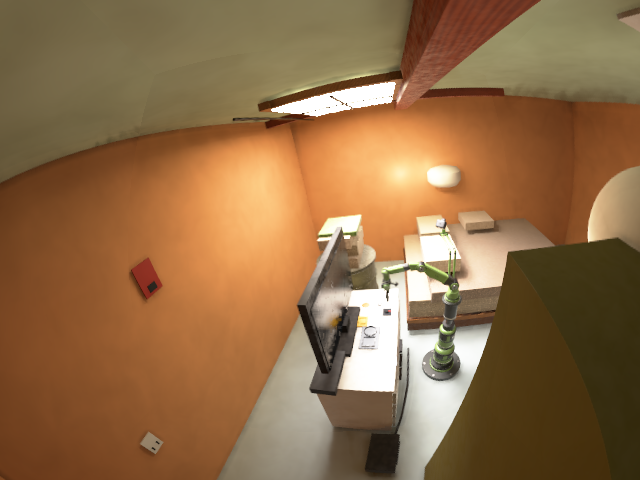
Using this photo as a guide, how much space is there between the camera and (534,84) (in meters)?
1.433

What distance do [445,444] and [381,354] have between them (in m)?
0.849

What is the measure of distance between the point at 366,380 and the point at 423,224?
2.472m

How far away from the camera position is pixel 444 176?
10.405 feet

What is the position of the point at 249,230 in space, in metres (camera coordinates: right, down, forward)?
(-0.737, -0.099, 2.483)

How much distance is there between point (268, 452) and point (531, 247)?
3.923 meters

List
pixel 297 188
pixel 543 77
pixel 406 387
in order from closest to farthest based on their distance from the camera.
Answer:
pixel 543 77, pixel 406 387, pixel 297 188

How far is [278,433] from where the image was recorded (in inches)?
70.96

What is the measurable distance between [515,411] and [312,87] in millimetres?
1973

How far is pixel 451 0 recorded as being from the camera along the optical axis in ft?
0.775

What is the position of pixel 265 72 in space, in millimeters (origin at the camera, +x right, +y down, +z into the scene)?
(-264, -810, 970)

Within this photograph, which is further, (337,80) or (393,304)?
(393,304)

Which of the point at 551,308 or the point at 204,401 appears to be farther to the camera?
the point at 204,401

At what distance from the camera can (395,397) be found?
4.594 ft

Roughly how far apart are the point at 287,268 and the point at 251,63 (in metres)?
2.690

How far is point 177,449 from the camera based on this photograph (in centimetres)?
111.8

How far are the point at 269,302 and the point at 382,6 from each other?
277.1 cm

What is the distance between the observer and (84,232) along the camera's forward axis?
887 mm

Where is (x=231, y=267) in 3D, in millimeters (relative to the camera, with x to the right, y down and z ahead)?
(-819, 255, 2154)

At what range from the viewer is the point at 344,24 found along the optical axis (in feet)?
1.955

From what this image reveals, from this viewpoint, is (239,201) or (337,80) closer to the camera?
(337,80)

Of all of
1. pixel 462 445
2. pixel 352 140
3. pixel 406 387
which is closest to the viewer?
pixel 462 445

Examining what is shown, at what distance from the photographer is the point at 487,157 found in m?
3.023
